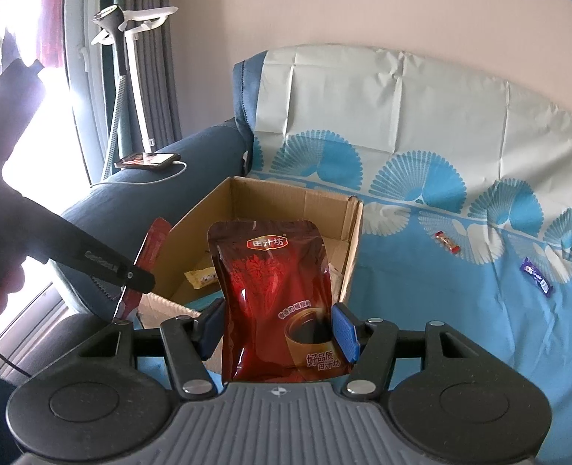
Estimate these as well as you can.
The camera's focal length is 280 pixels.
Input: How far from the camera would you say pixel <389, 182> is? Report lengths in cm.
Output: About 71.6 centimeters from the camera.
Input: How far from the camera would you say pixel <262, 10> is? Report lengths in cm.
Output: About 74.7 centimeters from the camera.
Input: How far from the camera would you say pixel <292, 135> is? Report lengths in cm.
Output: About 77.3 centimeters from the camera.
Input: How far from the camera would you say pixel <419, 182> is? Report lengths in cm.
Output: About 68.1 centimeters from the camera.
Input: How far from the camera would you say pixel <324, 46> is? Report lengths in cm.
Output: About 66.8 centimeters from the camera.
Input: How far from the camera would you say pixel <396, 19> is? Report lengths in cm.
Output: About 61.0 centimeters from the camera.
